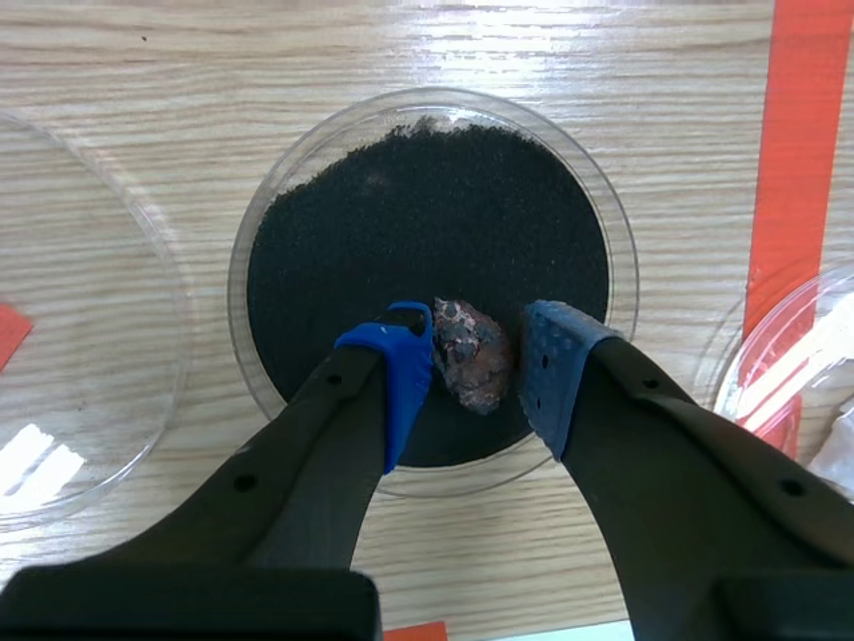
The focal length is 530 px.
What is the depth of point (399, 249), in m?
0.12
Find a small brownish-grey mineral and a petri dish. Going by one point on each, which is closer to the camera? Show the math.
Small brownish-grey mineral: pixel (473, 353), depth ~ 13.9 cm
Petri dish: pixel (90, 279), depth ~ 11.5 cm
Depths: 11.5 < 13.9
Answer: petri dish
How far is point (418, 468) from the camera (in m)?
0.13
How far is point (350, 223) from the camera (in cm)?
11.8
